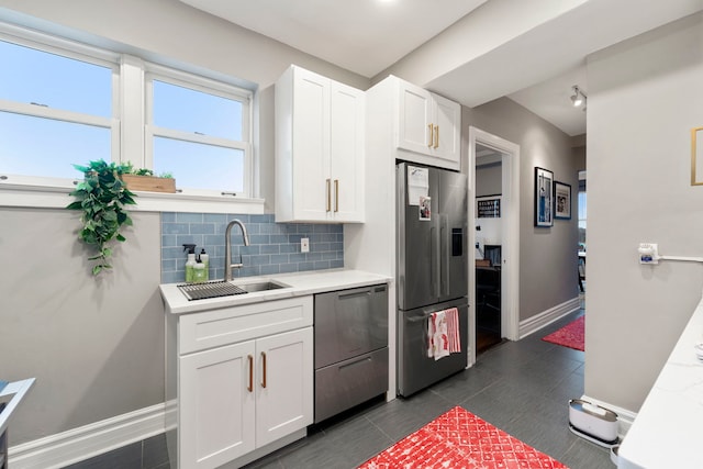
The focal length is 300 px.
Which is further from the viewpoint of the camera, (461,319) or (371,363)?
(461,319)

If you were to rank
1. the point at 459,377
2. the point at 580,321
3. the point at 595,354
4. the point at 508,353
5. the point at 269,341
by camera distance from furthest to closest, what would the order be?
the point at 580,321 > the point at 508,353 > the point at 459,377 > the point at 595,354 > the point at 269,341

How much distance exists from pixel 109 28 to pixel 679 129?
3.37 m

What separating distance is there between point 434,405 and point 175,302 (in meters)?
1.88

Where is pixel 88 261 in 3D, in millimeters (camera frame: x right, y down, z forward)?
(-1530, 160, 1725)

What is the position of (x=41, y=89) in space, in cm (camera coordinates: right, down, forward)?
(-181, -84, 173)

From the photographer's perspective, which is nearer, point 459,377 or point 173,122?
point 173,122

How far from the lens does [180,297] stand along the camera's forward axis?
157 centimetres

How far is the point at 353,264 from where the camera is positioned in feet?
8.70

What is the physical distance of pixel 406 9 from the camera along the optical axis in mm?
2045

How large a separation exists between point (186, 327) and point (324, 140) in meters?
1.54

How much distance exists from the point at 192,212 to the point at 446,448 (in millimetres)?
2164

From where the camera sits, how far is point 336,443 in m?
1.78

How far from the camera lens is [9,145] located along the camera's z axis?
164 centimetres

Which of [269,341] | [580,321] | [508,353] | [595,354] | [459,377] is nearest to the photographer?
[269,341]

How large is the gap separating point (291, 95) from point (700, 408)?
91.1 inches

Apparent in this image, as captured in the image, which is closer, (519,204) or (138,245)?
(138,245)

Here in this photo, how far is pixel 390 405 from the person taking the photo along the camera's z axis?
2174mm

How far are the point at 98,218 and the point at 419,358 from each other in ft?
7.63

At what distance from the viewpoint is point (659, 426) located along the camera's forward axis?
533 mm

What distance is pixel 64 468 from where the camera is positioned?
1628 millimetres

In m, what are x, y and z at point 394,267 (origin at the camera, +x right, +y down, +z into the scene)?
(0.33, 0.25, 2.24)

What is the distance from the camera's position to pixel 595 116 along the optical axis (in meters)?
1.97
